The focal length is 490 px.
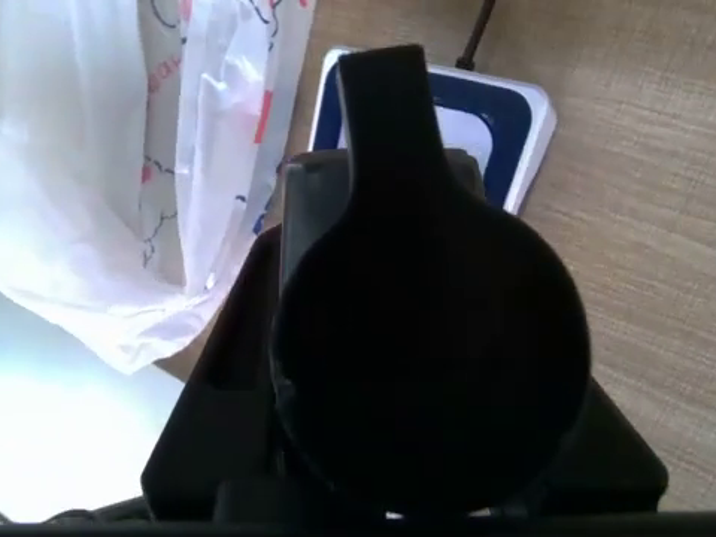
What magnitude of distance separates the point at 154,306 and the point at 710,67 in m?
0.276

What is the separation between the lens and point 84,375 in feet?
4.563

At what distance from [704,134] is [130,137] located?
1.075ft

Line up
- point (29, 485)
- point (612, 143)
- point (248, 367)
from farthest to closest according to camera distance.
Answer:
point (29, 485) > point (612, 143) > point (248, 367)

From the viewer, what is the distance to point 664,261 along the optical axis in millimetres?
232

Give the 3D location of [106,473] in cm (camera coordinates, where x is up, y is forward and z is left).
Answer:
(-61.4, 139.9, 75.1)

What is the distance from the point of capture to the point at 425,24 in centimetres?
25.4

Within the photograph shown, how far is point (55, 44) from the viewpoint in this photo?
0.305 meters

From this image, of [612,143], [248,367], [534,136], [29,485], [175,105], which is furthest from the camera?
[29,485]

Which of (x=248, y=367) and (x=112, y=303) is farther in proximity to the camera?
(x=112, y=303)

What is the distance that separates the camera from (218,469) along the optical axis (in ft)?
0.225

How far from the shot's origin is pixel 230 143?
23.2 centimetres

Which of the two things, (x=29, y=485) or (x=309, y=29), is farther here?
(x=29, y=485)

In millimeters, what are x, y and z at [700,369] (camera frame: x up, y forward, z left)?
(-46, 233, -156)

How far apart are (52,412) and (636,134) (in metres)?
1.712

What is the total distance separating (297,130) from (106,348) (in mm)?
178

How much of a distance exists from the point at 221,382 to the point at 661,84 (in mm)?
235

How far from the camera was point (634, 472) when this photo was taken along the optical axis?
0.072 m

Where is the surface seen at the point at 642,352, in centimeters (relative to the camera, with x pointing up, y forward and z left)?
(-4.0, 24.0, -13.4)

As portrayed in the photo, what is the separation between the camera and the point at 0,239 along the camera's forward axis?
0.267 meters

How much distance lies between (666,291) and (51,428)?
5.670ft

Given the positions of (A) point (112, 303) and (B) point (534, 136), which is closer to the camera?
(B) point (534, 136)

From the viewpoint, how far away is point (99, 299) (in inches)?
9.72
